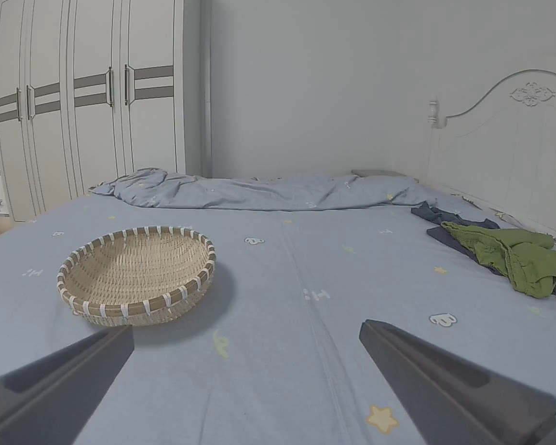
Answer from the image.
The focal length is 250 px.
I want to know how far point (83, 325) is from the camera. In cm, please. 30.8 cm.
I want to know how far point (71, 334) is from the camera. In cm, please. 28.3 cm.
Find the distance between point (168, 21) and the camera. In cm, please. 106.0 cm.
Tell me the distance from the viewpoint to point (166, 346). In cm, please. 30.3 cm.
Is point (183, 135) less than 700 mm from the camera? No.
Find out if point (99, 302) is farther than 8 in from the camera Yes.
